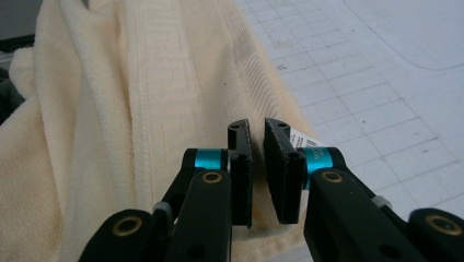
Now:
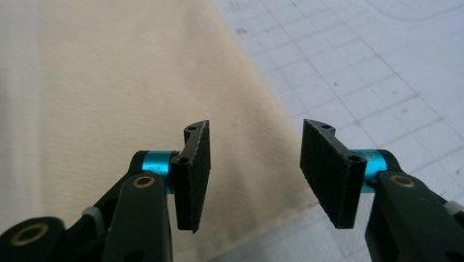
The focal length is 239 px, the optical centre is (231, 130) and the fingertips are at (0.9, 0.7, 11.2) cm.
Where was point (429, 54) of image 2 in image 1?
[448, 101]
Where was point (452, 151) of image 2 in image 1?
out of view
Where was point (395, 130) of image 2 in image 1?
[416, 167]
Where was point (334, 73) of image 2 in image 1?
[362, 112]
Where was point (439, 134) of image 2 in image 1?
[455, 175]
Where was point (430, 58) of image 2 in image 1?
[449, 105]
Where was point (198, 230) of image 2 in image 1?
[251, 233]
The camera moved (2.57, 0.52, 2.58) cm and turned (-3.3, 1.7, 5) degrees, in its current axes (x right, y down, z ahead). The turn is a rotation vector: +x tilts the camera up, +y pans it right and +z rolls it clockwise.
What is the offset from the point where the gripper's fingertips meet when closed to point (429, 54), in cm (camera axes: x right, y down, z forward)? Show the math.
Same point in image 1: (448, 101)
Lens distortion: small
Without the rotation = (448, 101) rotated by (3.3, -1.7, -5) degrees = (434, 70)
Shift in y = 70 − 54 = 16 px
Pixels from centre = 70 − 130 = -60 px
Depth = (focal length × move down − pixels from centre × move ahead) / shift = (239 × 0.52 − (-60) × 2.58) / 16 = (124.28 − (-154.8)) / 16 = 279.08 / 16 = 17.4 cm
Right of the camera ≈ 14.6 cm
Down from the camera ≈ -5.7 cm
From the fingertips = (right, down, depth) − fingertips = (14.6, -5.7, 17.4) − (0.9, 0.7, 11.2) = (13.7, -6.4, 6.2) cm
Between the fingers? no
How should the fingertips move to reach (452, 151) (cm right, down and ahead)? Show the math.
Same point in image 1: out of view, so can't triangulate
Depth ≈ 13.5 cm
Right of the camera = (x − centre x) × depth / focal length = (452 − 231) × 13.5 / 239 = 12.5 cm
Down from the camera = (y − centre y) × depth / focal length = (151 − 130) × 13.5 / 239 = 1.2 cm
From the fingertips = (right, down, depth) − fingertips = (12.5, 1.2, 13.5) − (0.9, 0.7, 11.2) = (11.6, 0.5, 2.3) cm
Between the fingers? no
